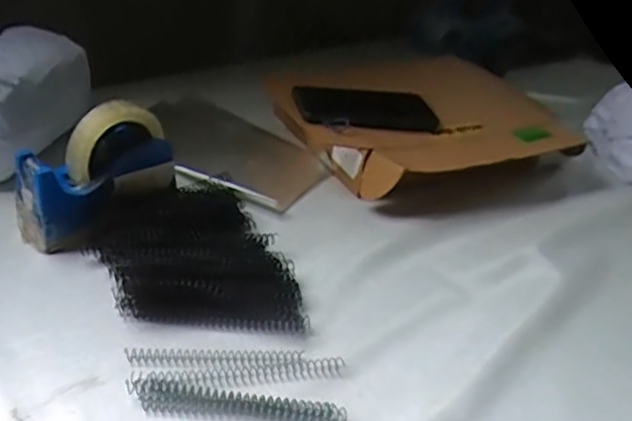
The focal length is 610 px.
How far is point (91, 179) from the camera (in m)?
0.578
